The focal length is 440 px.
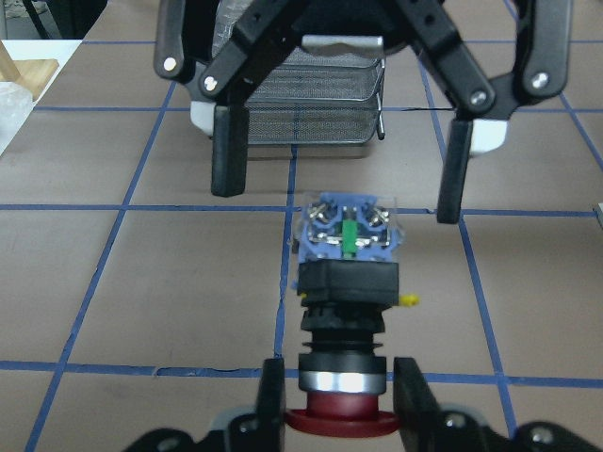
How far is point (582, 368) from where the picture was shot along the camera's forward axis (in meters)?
0.47

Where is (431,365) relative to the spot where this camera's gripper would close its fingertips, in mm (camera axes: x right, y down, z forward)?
(126, 93, 314)

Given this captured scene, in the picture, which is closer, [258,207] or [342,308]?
[342,308]

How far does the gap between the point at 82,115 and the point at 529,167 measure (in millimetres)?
753

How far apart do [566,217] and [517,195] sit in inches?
2.73

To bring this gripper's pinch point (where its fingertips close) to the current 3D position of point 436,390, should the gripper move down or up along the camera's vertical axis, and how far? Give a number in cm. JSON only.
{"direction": "down", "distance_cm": 11.3}

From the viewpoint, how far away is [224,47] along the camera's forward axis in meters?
0.17

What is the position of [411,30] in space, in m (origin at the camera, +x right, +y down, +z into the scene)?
(0.037, -0.068, 0.151)

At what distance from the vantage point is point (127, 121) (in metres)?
0.76

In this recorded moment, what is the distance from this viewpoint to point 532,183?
2.134 feet

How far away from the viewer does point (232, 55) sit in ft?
0.55

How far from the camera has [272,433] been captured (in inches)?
4.52

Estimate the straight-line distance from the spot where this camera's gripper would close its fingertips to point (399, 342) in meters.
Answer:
0.35

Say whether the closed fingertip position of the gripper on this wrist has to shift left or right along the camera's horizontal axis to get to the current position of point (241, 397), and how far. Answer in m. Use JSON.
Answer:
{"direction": "left", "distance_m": 0.078}

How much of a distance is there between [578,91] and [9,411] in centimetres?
98.3

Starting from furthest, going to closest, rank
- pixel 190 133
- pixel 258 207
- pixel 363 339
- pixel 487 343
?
pixel 190 133 → pixel 258 207 → pixel 487 343 → pixel 363 339

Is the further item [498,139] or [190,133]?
[190,133]

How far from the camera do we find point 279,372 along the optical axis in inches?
5.72

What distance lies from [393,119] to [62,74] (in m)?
0.65

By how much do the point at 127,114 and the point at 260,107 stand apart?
242 mm

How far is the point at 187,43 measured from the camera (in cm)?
17.4

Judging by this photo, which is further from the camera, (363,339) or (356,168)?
(356,168)

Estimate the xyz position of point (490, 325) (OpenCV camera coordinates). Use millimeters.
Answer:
(215, 113, 505)

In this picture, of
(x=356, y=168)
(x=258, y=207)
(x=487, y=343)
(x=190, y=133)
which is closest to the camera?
(x=487, y=343)

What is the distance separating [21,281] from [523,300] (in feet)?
2.04

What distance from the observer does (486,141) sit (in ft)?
0.51

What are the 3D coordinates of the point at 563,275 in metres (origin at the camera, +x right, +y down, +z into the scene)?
(0.325, 0.060, 0.547)
